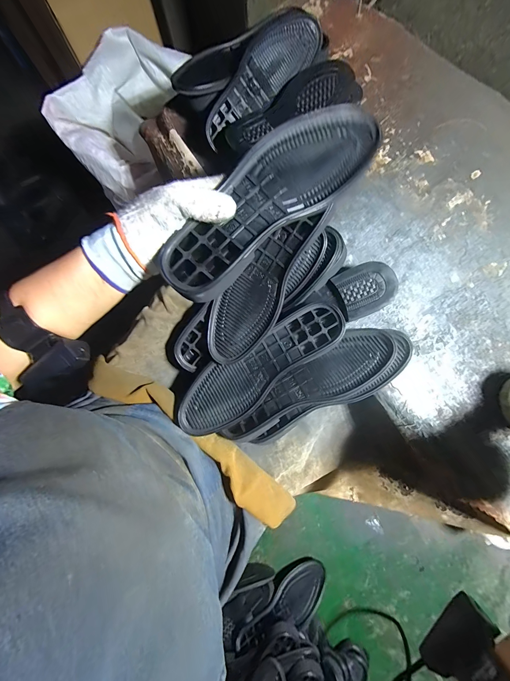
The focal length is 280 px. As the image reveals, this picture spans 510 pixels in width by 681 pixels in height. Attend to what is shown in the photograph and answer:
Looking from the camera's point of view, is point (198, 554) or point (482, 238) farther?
point (482, 238)

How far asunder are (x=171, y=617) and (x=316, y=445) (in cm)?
34.0

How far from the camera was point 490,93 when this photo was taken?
53.3 cm

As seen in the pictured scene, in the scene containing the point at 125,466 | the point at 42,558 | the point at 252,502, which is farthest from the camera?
the point at 252,502

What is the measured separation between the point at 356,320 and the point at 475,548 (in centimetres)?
94.5

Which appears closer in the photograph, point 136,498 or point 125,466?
point 136,498

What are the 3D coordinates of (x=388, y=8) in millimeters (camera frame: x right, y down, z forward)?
(277, -690, 577)

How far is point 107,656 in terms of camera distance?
0.15 m

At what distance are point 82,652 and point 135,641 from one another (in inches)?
1.63

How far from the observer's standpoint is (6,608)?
12.7 centimetres

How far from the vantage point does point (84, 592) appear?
15.3 cm

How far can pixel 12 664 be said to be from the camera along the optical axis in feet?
0.38

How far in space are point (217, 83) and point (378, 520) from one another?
3.784ft

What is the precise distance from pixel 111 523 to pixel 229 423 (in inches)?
9.50

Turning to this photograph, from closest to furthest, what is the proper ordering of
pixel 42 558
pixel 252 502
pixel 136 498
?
pixel 42 558, pixel 136 498, pixel 252 502

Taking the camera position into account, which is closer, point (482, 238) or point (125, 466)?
point (125, 466)

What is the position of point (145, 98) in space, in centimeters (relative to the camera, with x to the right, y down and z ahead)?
(-33.2, -73.4, 84.2)

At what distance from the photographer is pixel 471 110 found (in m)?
0.53

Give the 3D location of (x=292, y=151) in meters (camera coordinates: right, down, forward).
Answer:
(0.041, -0.208, 0.306)

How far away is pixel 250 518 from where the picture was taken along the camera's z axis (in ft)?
1.34

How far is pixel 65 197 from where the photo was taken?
4.056 ft

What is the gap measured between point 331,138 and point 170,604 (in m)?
0.45

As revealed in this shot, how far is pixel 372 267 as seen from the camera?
42.1cm
